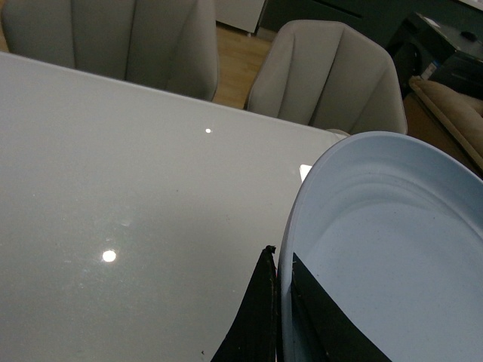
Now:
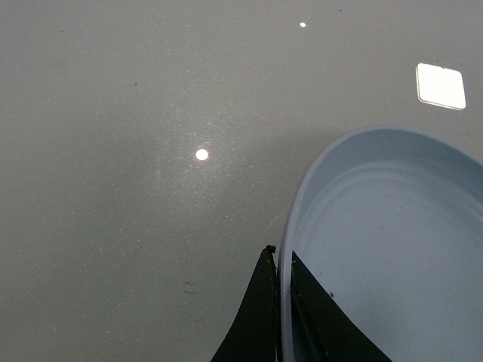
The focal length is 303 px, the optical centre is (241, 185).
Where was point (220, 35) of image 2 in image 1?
[111, 212]
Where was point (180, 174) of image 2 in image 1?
[83, 296]
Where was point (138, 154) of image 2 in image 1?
[59, 287]
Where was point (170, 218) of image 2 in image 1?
[76, 321]
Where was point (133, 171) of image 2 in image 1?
[56, 297]
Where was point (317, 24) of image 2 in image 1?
[167, 203]
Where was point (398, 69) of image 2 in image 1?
[209, 226]
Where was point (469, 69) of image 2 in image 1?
[246, 223]
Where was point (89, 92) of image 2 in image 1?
[31, 252]
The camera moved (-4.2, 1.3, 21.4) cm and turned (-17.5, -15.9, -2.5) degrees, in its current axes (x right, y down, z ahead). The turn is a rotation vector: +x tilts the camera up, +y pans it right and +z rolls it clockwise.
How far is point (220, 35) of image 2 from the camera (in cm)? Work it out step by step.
Same point in image 1: (111, 212)
Lens distortion: small
Corrected for the turn = (111, 212) rotated by (17.5, 15.9, 2.5) degrees = (202, 116)
Parallax in y = 116 - 35 = 81 px
Pixels from centre = 116 - 185 = -69 px
Depth = (focal length * move down - pixels from centre * move ahead) / parallax = (303 * 1.3 - (-69) * 21.4) / 81 = (393.9 - (-1476.6)) / 81 = 1870.5 / 81 = 23.1 cm
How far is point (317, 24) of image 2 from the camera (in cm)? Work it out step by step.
Same point in image 1: (167, 203)
Lens distortion: small
Corrected for the turn = (167, 203) rotated by (17.5, 15.9, 2.5) degrees = (254, 108)
Parallax in y = 108 - 24 = 84 px
Pixels from centre = 108 - 185 = -77 px
Depth = (focal length * move down - pixels from centre * move ahead) / parallax = (303 * 1.3 - (-77) * 21.4) / 84 = (393.9 - (-1647.8)) / 84 = 2041.7 / 84 = 24.3 cm
